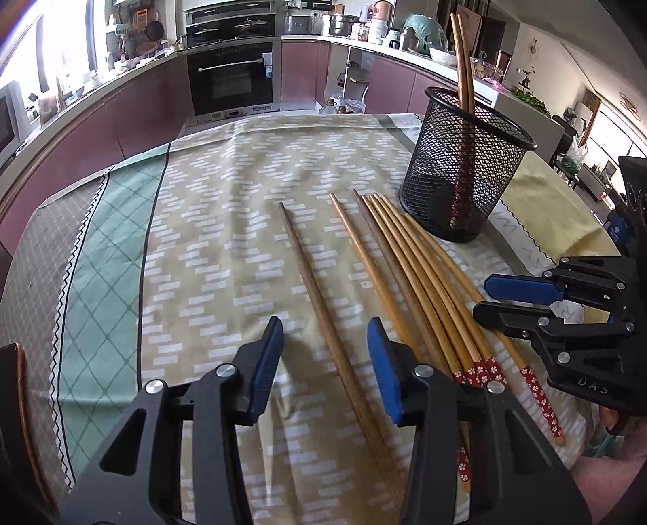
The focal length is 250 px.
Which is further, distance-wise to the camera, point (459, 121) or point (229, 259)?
point (229, 259)

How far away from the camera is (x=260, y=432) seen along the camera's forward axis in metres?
0.094

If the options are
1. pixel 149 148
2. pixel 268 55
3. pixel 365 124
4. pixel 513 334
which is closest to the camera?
pixel 513 334

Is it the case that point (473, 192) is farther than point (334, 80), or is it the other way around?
point (334, 80)

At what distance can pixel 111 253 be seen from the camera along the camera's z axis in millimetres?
143

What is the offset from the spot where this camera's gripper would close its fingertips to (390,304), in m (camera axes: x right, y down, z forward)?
(0.038, -0.010, 0.009)

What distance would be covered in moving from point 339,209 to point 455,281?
100 mm

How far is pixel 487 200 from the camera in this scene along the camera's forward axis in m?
0.149

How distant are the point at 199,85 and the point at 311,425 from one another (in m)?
2.468

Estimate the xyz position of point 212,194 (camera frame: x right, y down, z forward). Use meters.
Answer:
(-0.094, -0.055, 0.187)

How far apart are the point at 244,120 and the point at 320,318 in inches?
10.09

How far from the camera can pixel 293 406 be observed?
0.104 metres

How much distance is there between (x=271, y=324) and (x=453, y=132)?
15.1cm

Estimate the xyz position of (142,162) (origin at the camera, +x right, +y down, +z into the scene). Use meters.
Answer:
(-0.212, -0.114, 0.214)

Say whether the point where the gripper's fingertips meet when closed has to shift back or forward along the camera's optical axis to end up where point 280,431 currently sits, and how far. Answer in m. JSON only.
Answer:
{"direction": "back", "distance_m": 0.035}

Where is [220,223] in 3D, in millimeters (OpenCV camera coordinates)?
(-76, -27, 168)

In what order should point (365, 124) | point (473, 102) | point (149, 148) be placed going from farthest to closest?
point (149, 148) > point (365, 124) > point (473, 102)

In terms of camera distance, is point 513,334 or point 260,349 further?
point 513,334

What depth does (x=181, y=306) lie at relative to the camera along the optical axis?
12.9 centimetres

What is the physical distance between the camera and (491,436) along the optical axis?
43mm

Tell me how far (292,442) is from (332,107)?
71.23 inches

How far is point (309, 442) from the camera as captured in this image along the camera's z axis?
94 millimetres

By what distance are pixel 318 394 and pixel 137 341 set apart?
109 mm

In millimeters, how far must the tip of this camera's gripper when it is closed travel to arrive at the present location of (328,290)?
23

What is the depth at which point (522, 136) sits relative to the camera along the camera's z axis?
128 millimetres

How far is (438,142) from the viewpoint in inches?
5.50

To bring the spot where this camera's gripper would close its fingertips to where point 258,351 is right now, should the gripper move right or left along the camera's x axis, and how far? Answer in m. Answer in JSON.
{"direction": "left", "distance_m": 0.025}
